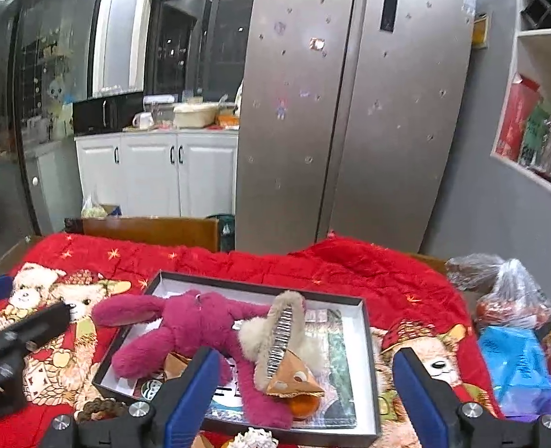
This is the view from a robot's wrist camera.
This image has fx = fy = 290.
(1) Is the point at [247, 155] further back in the scene than the point at [115, 118]? Write 1 for yes and 0 for no.
Solution: 0
(2) What's the distance to the point at [372, 214] from the camera position in metres? Roughly is fine. Reply in plain English.
Solution: The point at [372, 214] sits about 1.3 meters away.
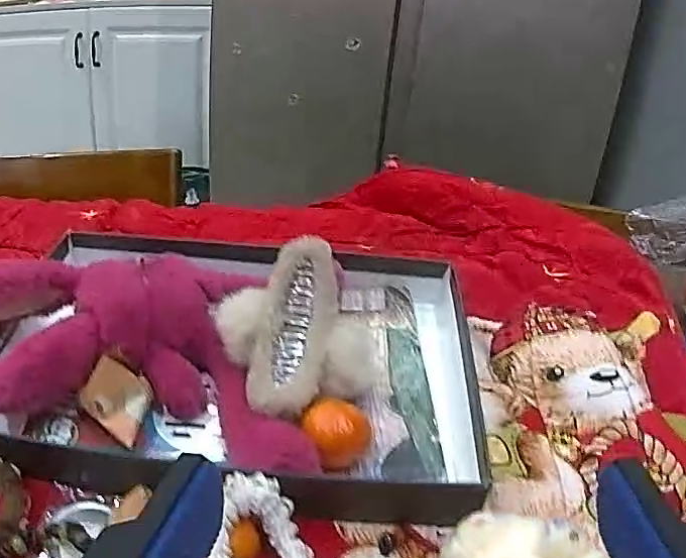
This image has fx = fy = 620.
(3) Is the point at [520, 199] further back in the scene than the point at [473, 270]? Write 1 for yes and 0 for no.
Solution: 1
(4) What's the distance to the point at [277, 59] from the camera position in metres? Roughly is fine. Reply in plain English.
Solution: The point at [277, 59] sits about 1.3 meters away.
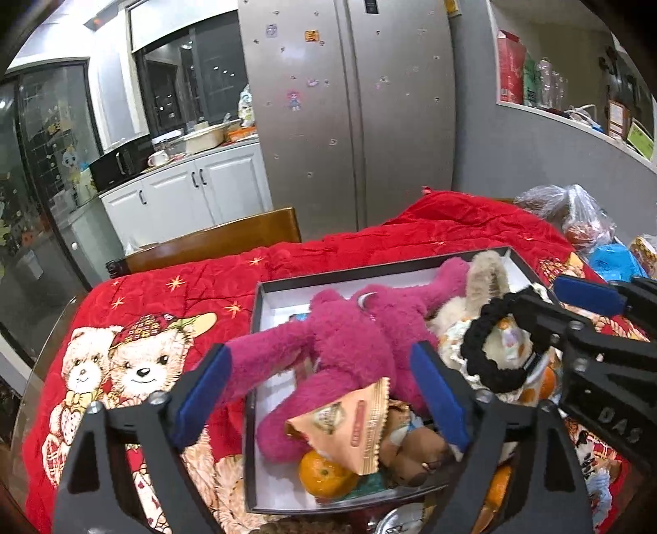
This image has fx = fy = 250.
(5) Is the point at [304, 417] further back in the scene than the point at [236, 232]? Write 1 for yes and 0 for no.
Solution: 0
(6) What's the distance to the point at [332, 251] from the camera position in metres? Roughly is fine. Reply in plain English.
Solution: The point at [332, 251] sits about 0.3 meters away.
